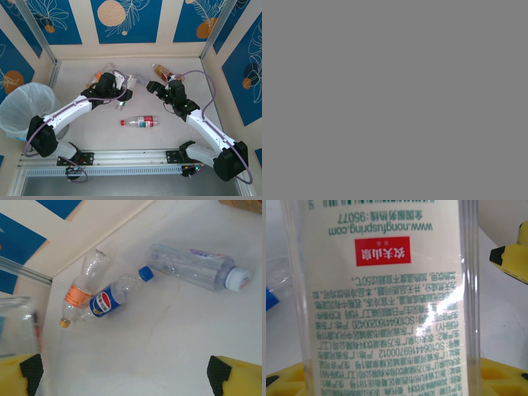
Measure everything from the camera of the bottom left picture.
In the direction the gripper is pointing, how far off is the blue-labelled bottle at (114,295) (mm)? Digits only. 279
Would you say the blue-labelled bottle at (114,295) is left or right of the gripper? left
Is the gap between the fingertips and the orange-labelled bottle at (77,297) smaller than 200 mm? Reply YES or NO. NO
